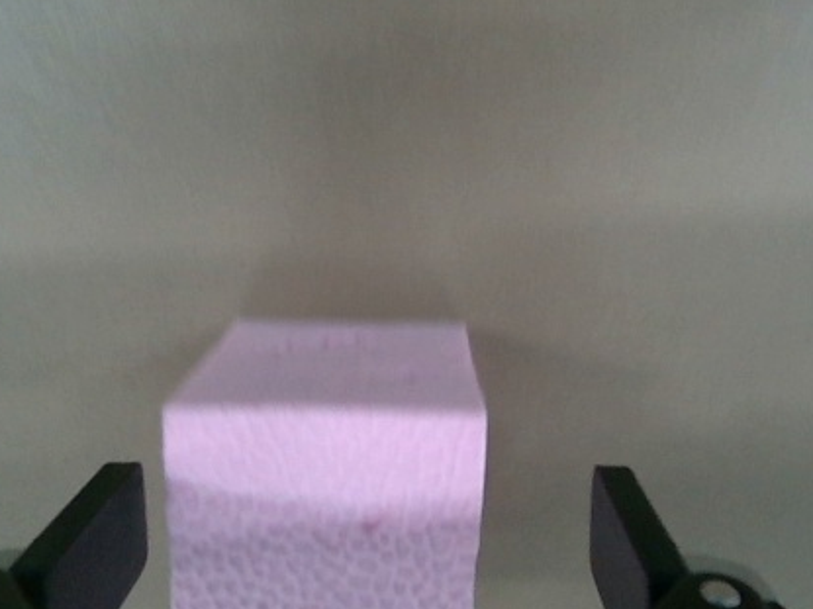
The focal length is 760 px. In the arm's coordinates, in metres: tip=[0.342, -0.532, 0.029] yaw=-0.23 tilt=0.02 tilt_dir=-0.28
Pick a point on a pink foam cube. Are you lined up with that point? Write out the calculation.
Pink foam cube: at (326, 517)
Going straight down, the gripper lands at: (367, 508)
Offset right in the picture ~ -0.006 m
Offset up in the picture ~ 0.013 m
Picture right, in the arm's axes = (cos(yaw), sin(yaw)) = (cos(-0.23), sin(-0.23)) = (0.974, -0.228)
Picture up, in the arm's axes = (-sin(yaw), cos(yaw)) = (0.228, 0.974)
Move = offset right * picture right + offset up * picture up = -0.006 * (0.974, -0.228) + 0.013 * (0.228, 0.974) = (-0.003, 0.014) m
Goal = tip + move = (0.342, -0.532) + (-0.003, 0.014) = (0.339, -0.518) m
Length of the move = sqrt((-0.003)**2 + 0.014**2) = 0.014 m
Lined up (within 0.02 m)? 0.014 < 0.02, so yes
